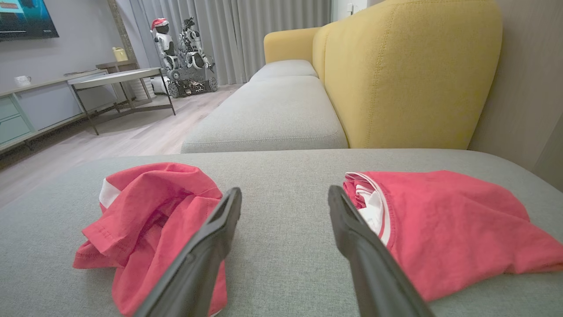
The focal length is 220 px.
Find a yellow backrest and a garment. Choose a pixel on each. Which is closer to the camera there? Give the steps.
Yellow backrest: at (411, 54), depth ≈ 48.1 cm
Garment: at (161, 196), depth ≈ 25.4 cm
Depths: 25.4 < 48.1
Closer to the camera: garment
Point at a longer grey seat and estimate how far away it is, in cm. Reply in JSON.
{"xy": [288, 270], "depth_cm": 24.1}
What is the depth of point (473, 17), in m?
0.44
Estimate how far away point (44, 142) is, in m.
2.01
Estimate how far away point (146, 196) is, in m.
0.24
